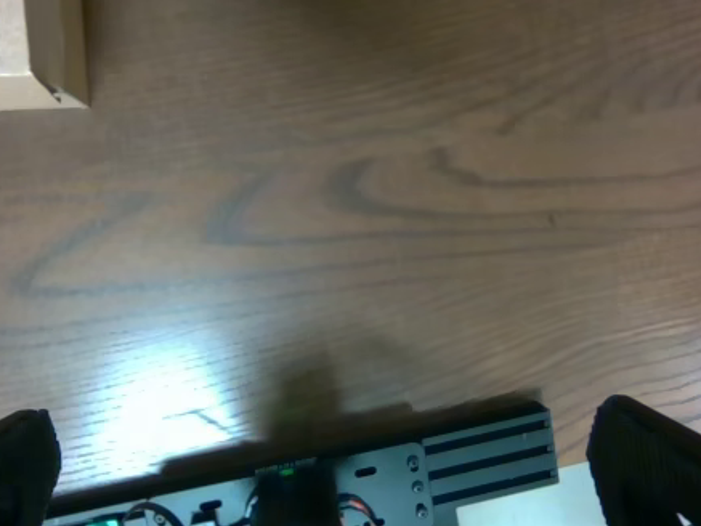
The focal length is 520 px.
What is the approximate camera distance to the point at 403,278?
38.9 centimetres

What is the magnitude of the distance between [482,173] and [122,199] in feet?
0.848

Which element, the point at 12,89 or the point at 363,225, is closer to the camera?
the point at 12,89

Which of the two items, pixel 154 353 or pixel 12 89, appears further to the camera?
pixel 154 353

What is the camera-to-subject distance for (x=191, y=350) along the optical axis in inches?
14.36

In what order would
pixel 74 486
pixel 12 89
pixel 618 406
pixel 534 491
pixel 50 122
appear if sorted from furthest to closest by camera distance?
pixel 534 491
pixel 74 486
pixel 50 122
pixel 12 89
pixel 618 406

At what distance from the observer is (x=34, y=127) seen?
1.086 feet

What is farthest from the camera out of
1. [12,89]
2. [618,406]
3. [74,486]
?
[74,486]

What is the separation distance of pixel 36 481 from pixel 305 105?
0.319 metres

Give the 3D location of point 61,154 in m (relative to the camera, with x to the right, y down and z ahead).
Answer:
(-0.196, -0.074, 0.336)

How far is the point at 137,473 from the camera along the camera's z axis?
36.6 cm

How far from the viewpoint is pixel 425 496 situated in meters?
0.378

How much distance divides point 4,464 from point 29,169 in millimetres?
322

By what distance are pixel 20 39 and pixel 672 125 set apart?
445 mm

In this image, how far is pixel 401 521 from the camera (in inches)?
14.86

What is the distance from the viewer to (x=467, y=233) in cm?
39.5

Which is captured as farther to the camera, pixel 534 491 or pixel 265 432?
pixel 534 491

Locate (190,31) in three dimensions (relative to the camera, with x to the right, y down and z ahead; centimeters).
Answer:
(-11.0, -15.9, 34.5)

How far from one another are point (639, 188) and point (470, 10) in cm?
18.7

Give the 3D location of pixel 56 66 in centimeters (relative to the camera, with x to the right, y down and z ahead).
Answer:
(-16.2, -10.9, 27.1)

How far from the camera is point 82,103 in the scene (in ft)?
1.054

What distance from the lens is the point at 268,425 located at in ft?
1.249

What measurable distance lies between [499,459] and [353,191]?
0.729ft
